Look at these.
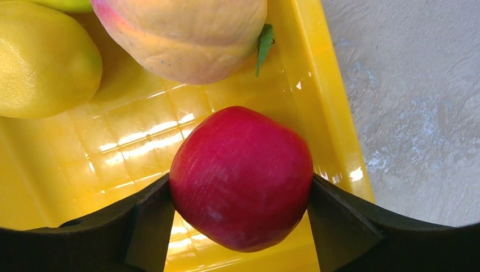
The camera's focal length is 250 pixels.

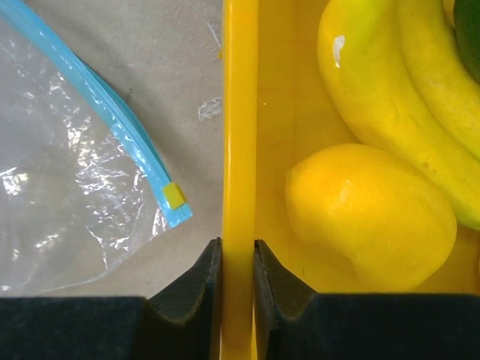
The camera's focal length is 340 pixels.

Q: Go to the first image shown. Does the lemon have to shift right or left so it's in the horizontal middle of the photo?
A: right
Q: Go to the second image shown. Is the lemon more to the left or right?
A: right
